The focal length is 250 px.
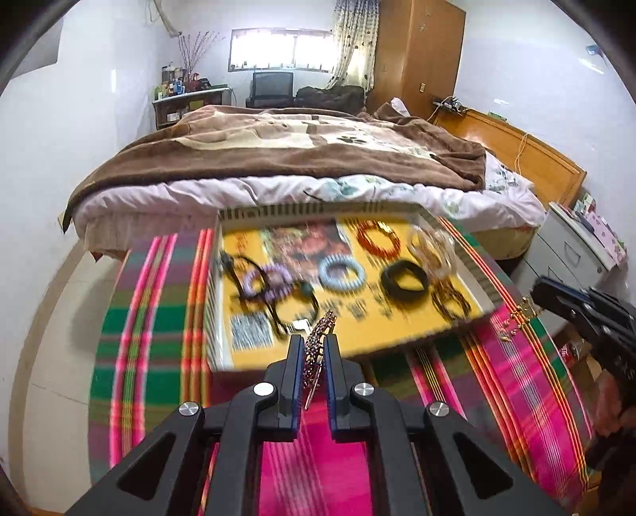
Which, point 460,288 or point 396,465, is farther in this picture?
point 460,288

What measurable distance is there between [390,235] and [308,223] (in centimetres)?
12.5

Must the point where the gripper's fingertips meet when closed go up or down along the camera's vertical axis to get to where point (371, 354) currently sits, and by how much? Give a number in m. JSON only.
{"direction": "down", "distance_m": 0.031}

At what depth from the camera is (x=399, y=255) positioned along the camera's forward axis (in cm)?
32.4

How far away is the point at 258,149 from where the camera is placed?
28.93 inches

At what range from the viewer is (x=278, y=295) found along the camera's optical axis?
0.245 metres

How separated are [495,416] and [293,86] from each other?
2882mm

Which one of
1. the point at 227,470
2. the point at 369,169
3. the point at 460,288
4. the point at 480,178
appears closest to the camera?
the point at 227,470

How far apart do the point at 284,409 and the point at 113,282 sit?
121.1cm

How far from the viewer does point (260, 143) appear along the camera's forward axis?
79.9 centimetres

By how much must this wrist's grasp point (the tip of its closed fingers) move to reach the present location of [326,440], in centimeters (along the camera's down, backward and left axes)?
(9.2, -2.9, -0.9)

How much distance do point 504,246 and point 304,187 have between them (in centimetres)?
85.4

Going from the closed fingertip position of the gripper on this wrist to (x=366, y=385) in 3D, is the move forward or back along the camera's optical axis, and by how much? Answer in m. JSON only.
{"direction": "back", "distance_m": 0.050}

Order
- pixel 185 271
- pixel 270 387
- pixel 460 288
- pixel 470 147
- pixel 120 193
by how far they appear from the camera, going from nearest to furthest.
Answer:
1. pixel 270 387
2. pixel 185 271
3. pixel 460 288
4. pixel 120 193
5. pixel 470 147

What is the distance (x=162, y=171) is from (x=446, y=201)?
836mm

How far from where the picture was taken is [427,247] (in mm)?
325

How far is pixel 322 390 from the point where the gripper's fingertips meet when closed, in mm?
86

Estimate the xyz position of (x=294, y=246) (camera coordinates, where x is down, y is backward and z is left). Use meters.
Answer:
(-0.040, -0.313, 0.027)

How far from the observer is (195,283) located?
10.15 inches

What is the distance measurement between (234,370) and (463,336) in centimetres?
24.3

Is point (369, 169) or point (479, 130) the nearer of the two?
point (369, 169)

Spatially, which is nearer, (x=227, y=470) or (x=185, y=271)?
(x=227, y=470)

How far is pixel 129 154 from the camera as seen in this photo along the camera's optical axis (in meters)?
0.524

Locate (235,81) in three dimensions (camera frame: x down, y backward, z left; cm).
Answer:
(-207.9, -186.2, 84.5)

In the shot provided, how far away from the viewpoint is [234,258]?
285 millimetres

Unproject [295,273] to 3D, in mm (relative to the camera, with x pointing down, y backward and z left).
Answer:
(-5, -279, 22)

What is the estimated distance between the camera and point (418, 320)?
9.77 inches
